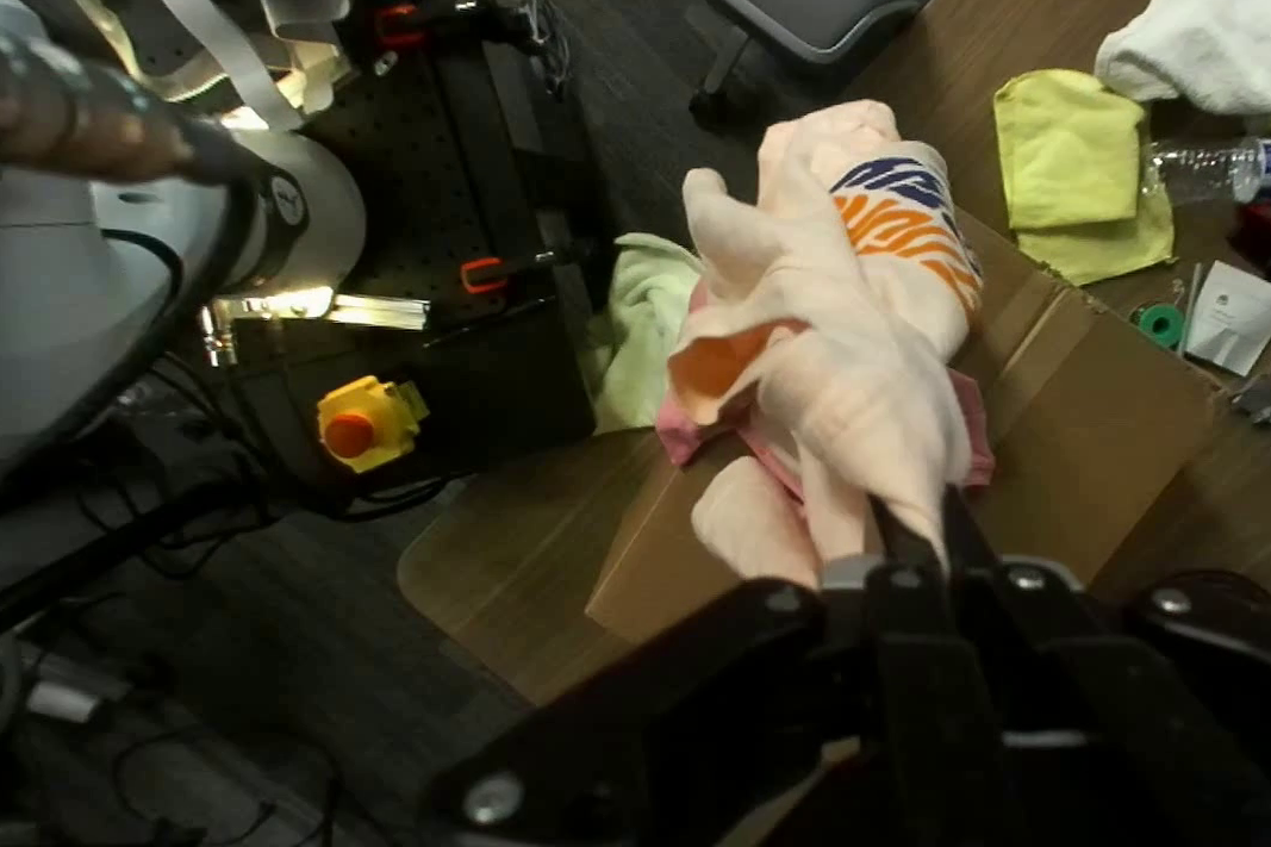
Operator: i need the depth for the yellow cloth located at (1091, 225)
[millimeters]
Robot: 927
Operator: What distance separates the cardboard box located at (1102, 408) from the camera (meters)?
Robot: 0.714
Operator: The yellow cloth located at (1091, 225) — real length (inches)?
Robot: 8.8
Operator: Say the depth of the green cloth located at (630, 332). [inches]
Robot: 37.2
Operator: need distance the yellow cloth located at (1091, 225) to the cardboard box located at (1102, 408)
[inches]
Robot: 11.8
